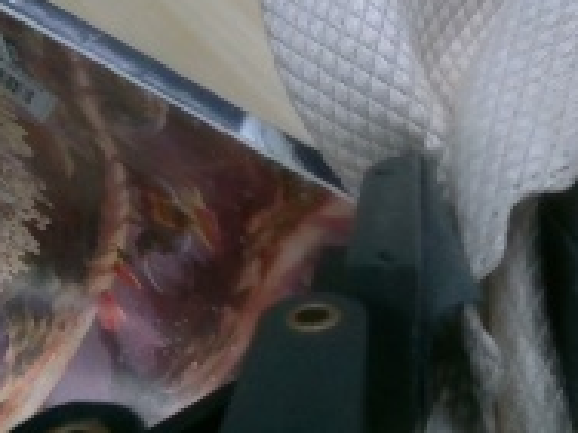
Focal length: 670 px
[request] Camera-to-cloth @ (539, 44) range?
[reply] 8.4 cm
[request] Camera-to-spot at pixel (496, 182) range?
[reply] 8.1 cm
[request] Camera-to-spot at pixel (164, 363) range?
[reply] 19.7 cm
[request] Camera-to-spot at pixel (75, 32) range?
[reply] 14.7 cm
